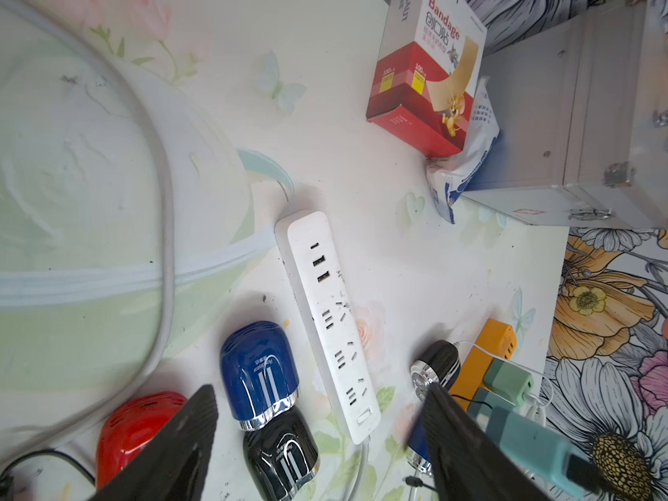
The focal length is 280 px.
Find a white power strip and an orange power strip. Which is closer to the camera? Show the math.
White power strip: at (302, 230), depth ≈ 22.6 cm
Orange power strip: at (497, 336), depth ≈ 42.9 cm
Comparison: 22.6 < 42.9
Closer to the camera: white power strip
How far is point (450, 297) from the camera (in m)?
0.39
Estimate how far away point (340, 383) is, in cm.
26.0
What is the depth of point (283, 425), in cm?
22.9
